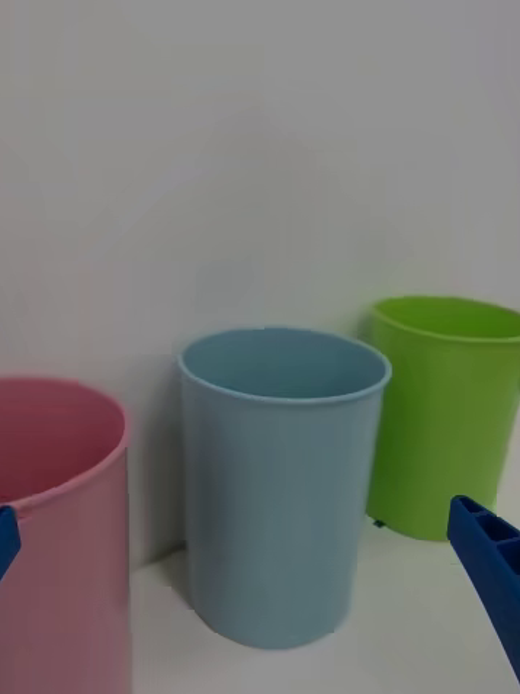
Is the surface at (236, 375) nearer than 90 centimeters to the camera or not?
yep
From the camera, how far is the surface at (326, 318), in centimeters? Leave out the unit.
60
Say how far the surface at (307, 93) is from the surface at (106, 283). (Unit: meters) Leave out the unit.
0.24
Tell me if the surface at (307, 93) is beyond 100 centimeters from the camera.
nope
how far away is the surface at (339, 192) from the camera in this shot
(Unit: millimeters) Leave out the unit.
559
